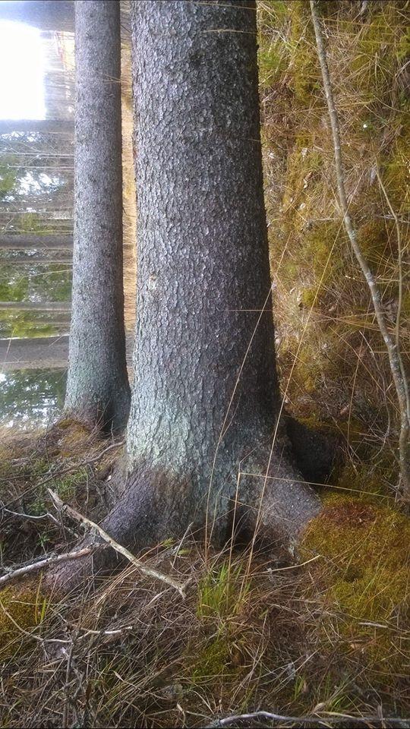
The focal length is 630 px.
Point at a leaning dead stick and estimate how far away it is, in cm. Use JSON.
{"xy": [116, 544], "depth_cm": 161.6}
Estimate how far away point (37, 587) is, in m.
1.59
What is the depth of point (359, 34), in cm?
198.3
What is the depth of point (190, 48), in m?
1.58
